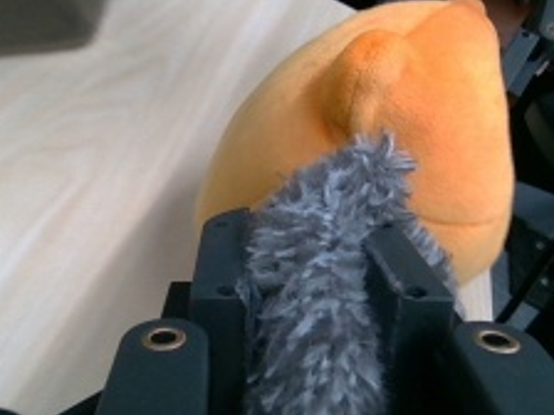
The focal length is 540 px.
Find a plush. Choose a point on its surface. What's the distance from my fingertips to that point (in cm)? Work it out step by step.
Where the fingertips would meet: at (295, 253), depth ≈ 11.4 cm
Plush: at (396, 75), depth ≈ 14.5 cm
Ahead = object depth - fingertip depth = 14.5 - 11.4 = 3.1 cm
Right of the fingertips ≈ 3.0 cm
Down from the fingertips ≈ -4.6 cm
Distance = √(ahead² + right² + down²) = √(3.1² + 3.0² + (-4.6)²) = 6.3 cm
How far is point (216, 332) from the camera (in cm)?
8.0
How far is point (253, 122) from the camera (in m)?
0.167
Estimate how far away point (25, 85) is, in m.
0.284
